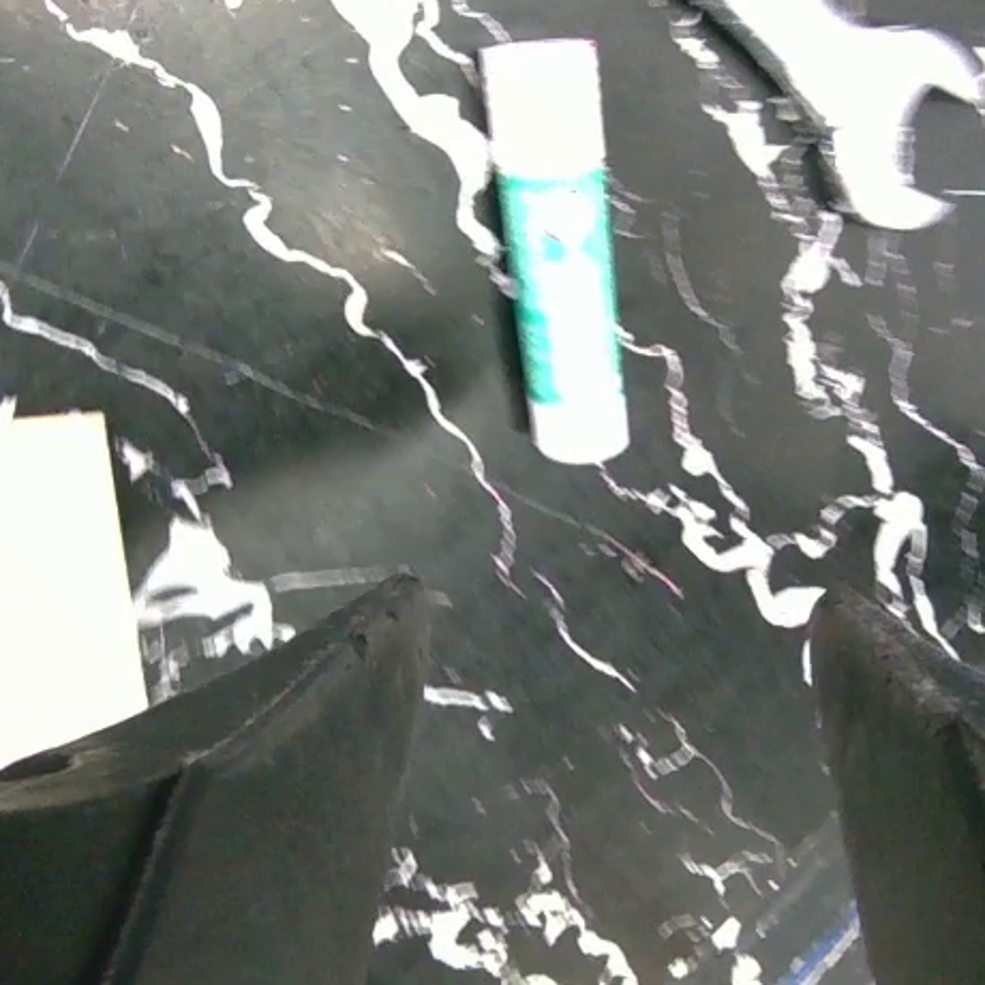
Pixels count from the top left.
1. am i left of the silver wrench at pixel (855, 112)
yes
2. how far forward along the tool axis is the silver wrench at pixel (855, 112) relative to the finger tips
Roughly 4.9 inches.
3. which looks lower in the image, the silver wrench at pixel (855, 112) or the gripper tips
The gripper tips.
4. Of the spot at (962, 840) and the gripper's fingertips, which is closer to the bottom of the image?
The spot at (962, 840).
